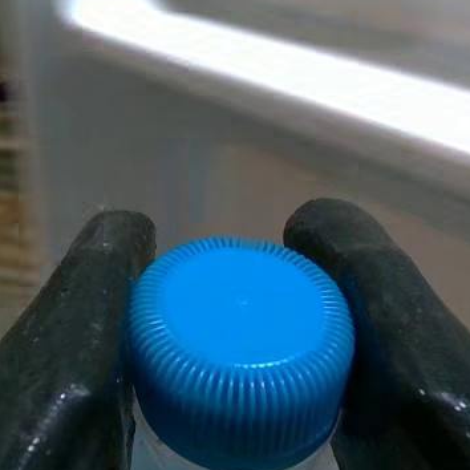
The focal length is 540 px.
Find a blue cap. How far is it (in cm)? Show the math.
Pixel: (243, 331)
Edges: (132, 355), (351, 355)
Size in the image = 351 - 132 = 219 px
Physical size ≈ 2.6 cm
Depth = focal length · physical size / size in the image = 540 · 2.6 / 219 = 6.4 cm
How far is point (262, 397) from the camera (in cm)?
6.0
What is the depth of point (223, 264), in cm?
7.6
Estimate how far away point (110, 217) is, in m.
0.085
